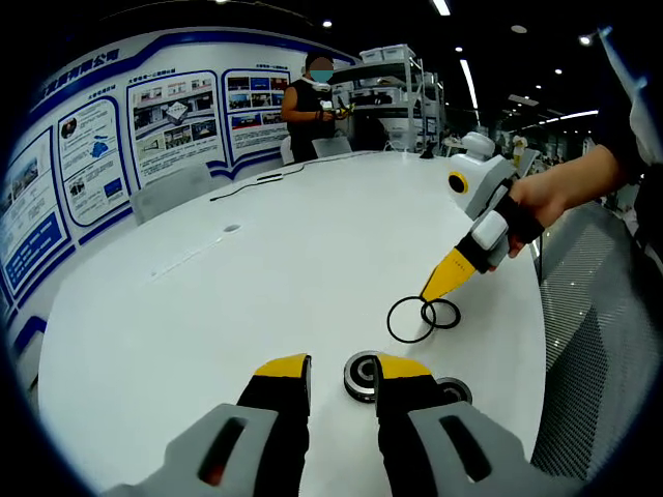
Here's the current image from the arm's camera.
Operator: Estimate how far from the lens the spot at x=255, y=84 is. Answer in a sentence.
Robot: I'd estimate 173.8 centimeters.
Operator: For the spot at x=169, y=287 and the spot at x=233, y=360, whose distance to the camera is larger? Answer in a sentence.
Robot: It's the spot at x=169, y=287.
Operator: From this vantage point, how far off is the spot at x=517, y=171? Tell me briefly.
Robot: Depth: 16.9 centimeters.
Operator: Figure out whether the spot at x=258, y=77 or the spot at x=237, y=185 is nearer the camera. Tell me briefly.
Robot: The spot at x=237, y=185.
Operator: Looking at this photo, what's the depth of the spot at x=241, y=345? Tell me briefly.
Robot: Estimated at 19.9 centimeters.
